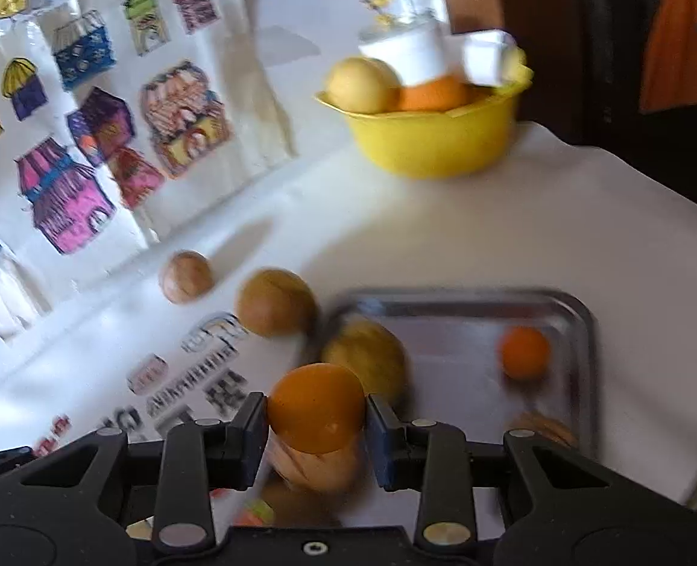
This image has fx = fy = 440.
Prompt: Where along the depth axis is the point at (367, 290), counting from the camera?
Response: 34.9 cm

Prompt: Where along the depth axis is the metal tray at (575, 314), counting from the camera?
Response: 27.8 cm

Prompt: Where along the depth axis is the smooth orange at (316, 407), counting from the camera?
Response: 13.1 cm

